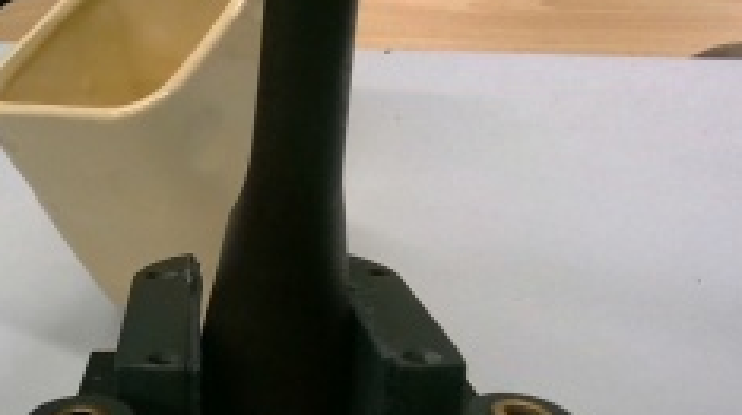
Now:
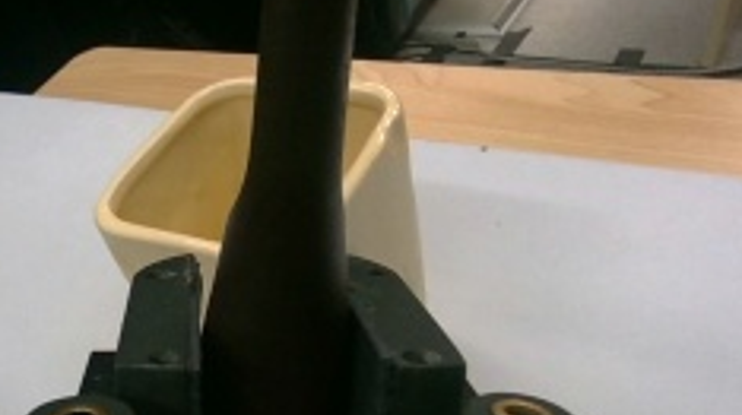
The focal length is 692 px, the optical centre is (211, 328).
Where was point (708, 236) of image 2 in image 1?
[591, 111]
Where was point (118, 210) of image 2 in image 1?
[0, 95]
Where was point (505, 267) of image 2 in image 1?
[403, 156]
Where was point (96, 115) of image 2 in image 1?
hidden
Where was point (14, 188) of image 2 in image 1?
out of view
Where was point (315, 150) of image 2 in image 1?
on the gripper
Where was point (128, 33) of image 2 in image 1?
out of view
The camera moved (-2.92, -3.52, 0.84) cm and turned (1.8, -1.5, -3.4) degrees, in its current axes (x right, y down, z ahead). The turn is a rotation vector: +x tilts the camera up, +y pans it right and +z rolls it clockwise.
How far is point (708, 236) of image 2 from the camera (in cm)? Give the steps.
In image 1: (591, 111)
Lens distortion: small
Corrected for the turn = (591, 111) rotated by (-1.8, 1.5, 3.4) degrees = (623, 155)
Disparity in x = 623 - 708 = -85 px
Pixels from centre = 623 - 211 = 412 px
Depth = (focal length * move right - pixels from centre * move ahead) / disparity = (692 * (-2.92) - 412 * 0.84) / (-85) = (-2020.64 - 346.08) / (-85) = -2366.72 / (-85) = 27.8 cm
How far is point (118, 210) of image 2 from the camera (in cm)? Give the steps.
In image 1: (0, 95)
Lens distortion: small
Corrected for the turn = (0, 95) rotated by (-1.8, 1.5, 3.4) degrees = (35, 109)
Disparity in y = 109 - 210 = -101 px
Pixels from centre = 109 - 328 = -219 px
Depth = (focal length * move down - pixels from centre * move ahead) / disparity = (692 * (-3.52) - (-219) * 0.84) / (-101) = (-2435.84 - (-183.96)) / (-101) = -2251.88 / (-101) = 22.3 cm
